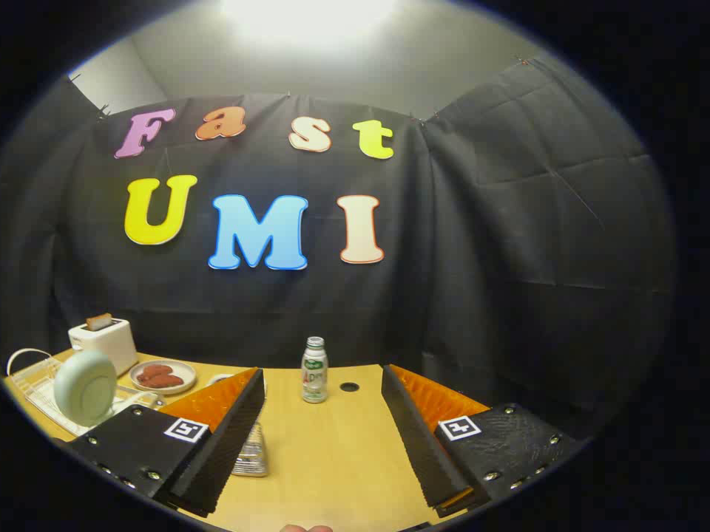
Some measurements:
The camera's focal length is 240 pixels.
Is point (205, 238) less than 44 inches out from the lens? yes
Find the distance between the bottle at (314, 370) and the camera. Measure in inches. 18.3 inches
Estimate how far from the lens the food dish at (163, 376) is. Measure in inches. 16.8 inches
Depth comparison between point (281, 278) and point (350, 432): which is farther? point (281, 278)
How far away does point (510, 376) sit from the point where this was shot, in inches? 23.0 inches
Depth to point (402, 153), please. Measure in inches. 39.3 inches
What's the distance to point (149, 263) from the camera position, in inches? 24.7 inches
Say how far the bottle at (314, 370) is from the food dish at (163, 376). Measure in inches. 16.8 inches
